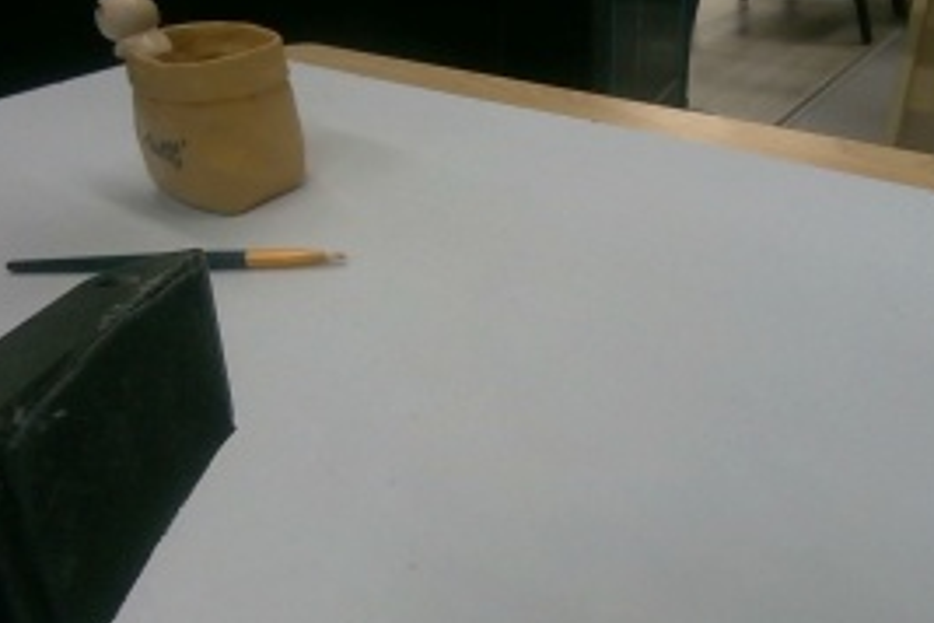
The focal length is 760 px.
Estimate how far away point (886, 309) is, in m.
0.29
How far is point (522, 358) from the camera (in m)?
0.28
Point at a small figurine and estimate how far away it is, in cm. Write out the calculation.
Location: (124, 5)
Edges: (98, 30), (155, 13)
Span in pixels = √((155 − 98)² + (30 − 13)²) = 59 px
Physical span ≈ 2.7 cm
Depth = focal length × physical span ÷ span in pixels = 760 × 2.7 ÷ 59 = 34.8 cm
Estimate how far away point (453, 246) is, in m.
0.35
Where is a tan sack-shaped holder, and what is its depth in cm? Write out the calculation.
Location: (211, 89)
Edges: (136, 130), (295, 104)
Span in pixels = √((295 − 136)² + (130 − 104)²) = 161 px
Physical span ≈ 7.7 cm
Depth = focal length × physical span ÷ span in pixels = 760 × 7.7 ÷ 161 = 36.3 cm
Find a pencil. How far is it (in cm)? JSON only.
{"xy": [257, 257], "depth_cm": 33.2}
